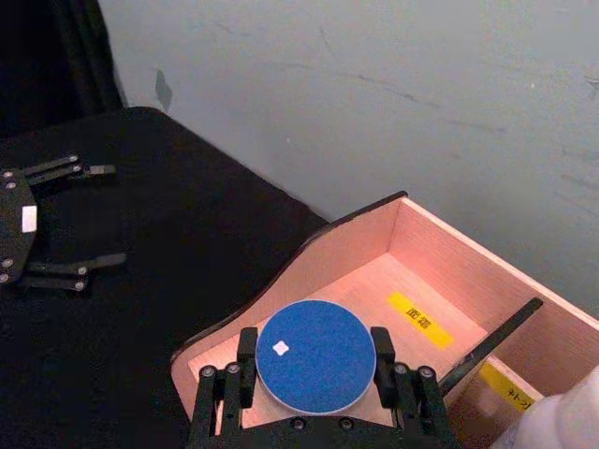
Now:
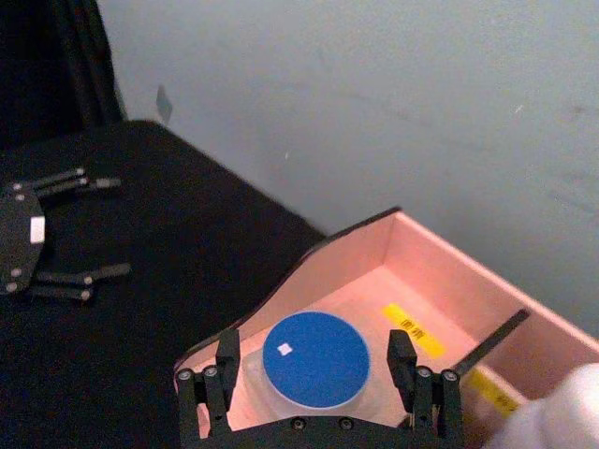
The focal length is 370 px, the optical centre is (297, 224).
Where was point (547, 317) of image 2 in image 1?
[561, 306]
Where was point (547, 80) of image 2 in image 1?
[564, 53]
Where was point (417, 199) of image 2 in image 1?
[424, 184]
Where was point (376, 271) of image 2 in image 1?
[381, 259]
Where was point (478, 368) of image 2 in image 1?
[488, 359]
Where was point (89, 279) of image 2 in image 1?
[83, 269]
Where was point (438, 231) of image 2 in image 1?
[445, 217]
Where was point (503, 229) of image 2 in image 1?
[513, 214]
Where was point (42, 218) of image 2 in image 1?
[34, 207]
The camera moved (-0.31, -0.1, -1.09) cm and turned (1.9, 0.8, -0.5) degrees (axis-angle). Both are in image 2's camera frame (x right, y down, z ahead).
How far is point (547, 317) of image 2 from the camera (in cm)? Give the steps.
Match in image 1: (561, 306)
Lens distortion: small
Corrected for the turn = (561, 306) rotated by (-1.9, -0.8, 0.5) degrees = (555, 320)
Disparity in x = 555 - 547 = 8 px, too small to triangulate
Depth by eye ≈ 20.4 cm
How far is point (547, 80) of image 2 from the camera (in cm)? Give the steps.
Match in image 1: (564, 53)
Lens distortion: small
Corrected for the turn = (564, 53) rotated by (-1.9, -0.8, 0.5) degrees = (554, 71)
Disparity in y = 71 - 80 = -9 px, too small to triangulate
Depth by eye ≈ 23.4 cm
